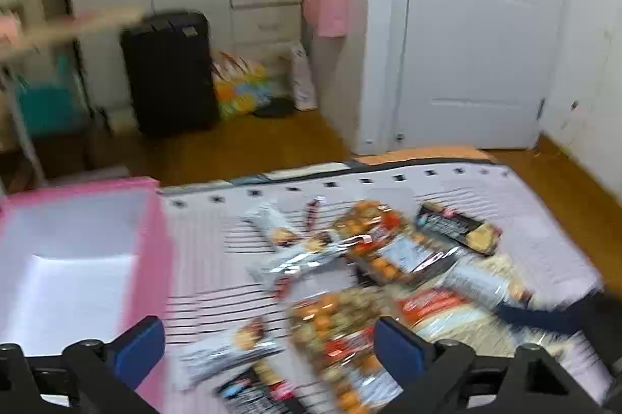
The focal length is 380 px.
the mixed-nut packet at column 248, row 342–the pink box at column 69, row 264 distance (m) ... 0.264
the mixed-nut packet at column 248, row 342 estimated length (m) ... 0.095
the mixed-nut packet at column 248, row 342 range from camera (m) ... 0.331
